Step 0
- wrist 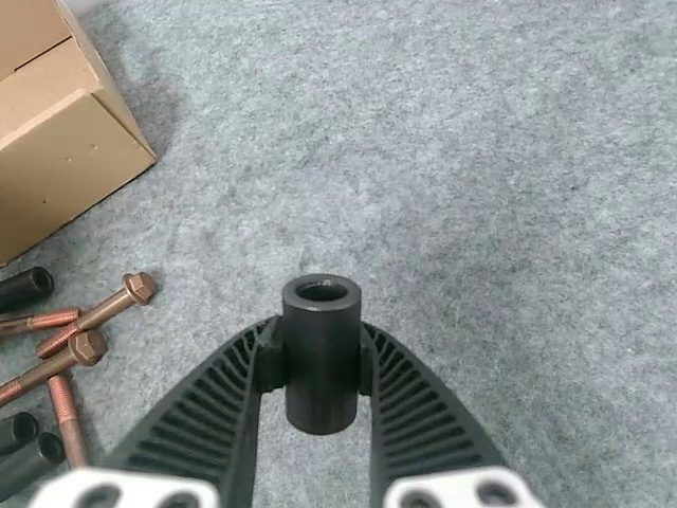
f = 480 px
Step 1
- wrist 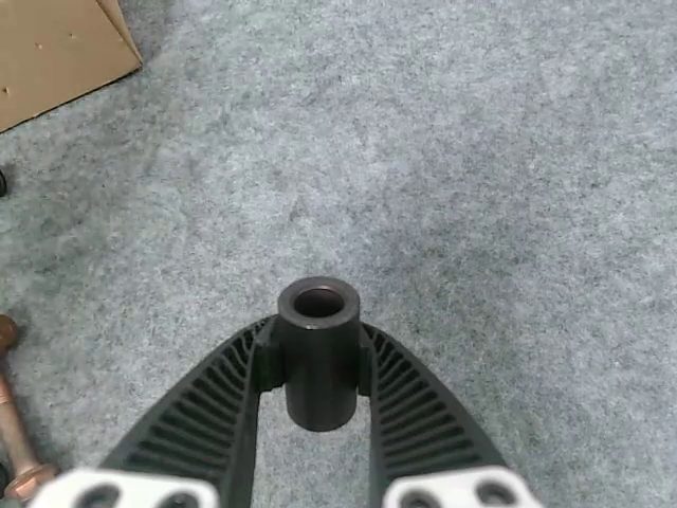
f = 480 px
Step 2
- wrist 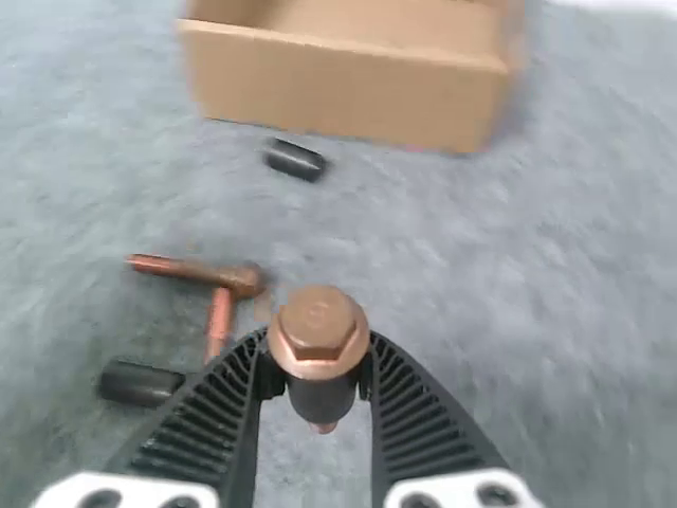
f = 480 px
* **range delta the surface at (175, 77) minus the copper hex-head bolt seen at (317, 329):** 236 mm
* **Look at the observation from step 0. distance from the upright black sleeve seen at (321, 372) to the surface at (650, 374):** 161 mm
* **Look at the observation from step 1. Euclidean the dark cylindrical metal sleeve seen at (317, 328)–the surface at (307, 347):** 7 mm
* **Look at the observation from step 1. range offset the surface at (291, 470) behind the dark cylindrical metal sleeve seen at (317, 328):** 93 mm
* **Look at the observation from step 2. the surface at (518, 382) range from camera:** 230 mm
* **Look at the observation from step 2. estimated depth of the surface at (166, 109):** 325 mm
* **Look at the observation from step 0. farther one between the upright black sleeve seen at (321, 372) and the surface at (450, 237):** the surface at (450, 237)
